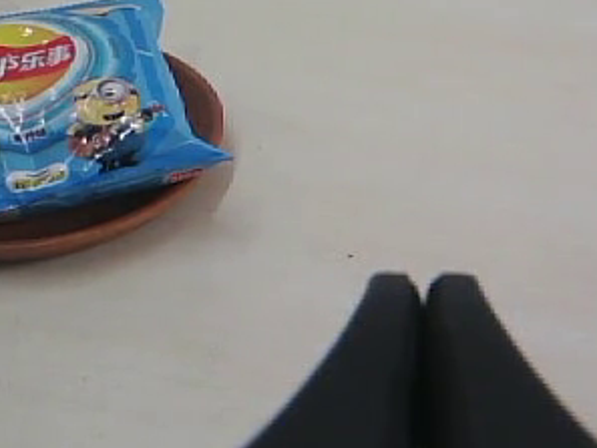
Range to the spot at pixel (300, 278), in m? Approx. 0.390 m.
Can you tell how far the spot at pixel (571, 380) is from the camera, in m? Approx. 0.358 m.
I need to know which of the spot at pixel (479, 440) and the spot at pixel (419, 318) is farther from the camera. The spot at pixel (419, 318).
Answer this for the image: the spot at pixel (549, 33) closer to the camera than the spot at pixel (451, 338)? Write 1 for yes and 0 for no. 0
What's the range from the camera to the spot at pixel (244, 155), in m? Approx. 0.447 m.
Between the spot at pixel (451, 338) and the spot at pixel (419, 318), what's the distance, in m? Approx. 0.006 m.
